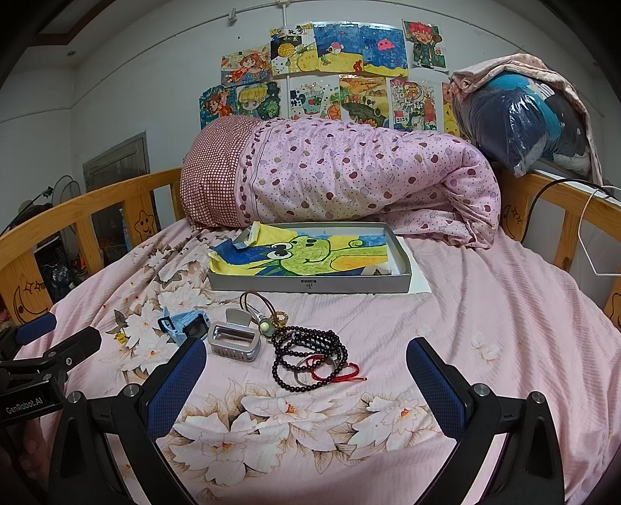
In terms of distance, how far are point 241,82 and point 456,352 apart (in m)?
1.475

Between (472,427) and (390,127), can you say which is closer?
(472,427)

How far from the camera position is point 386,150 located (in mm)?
479

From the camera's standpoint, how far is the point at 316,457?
0.508 ft

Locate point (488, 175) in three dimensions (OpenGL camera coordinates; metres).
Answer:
(0.424, 0.221, -0.402)

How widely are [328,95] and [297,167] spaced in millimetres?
817

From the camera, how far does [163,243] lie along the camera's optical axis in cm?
58.0

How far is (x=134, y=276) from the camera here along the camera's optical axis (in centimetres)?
43.3

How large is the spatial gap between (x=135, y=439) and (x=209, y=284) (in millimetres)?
401

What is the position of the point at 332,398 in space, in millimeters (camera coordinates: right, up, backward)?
(26, -126, -212)

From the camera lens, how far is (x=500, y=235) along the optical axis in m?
0.452

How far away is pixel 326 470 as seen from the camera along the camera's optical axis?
5.62 inches

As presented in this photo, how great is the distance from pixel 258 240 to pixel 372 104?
3.321 feet

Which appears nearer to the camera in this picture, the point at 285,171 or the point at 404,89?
the point at 285,171

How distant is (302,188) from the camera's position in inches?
21.36

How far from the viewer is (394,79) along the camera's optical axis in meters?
0.901

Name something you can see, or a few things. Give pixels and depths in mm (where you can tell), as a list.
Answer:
- shallow grey box (311, 286): 373 mm
- silver ring (313, 359)
- charm (265, 326): 298 mm
- rolled pink quilt (349, 175): 504 mm
- light blue watch (183, 328): 266 mm

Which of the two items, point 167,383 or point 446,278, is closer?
point 167,383
